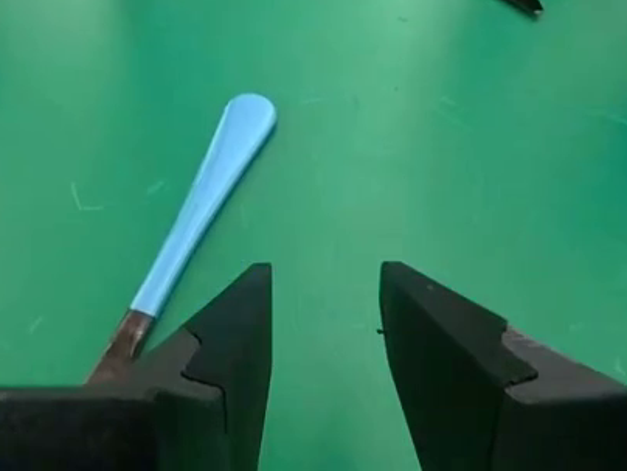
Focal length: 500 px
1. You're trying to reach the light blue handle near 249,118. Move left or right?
left
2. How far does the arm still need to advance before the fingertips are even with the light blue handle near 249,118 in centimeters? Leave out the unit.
10.9
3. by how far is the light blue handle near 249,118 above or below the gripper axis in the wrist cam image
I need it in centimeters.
up: 1.1
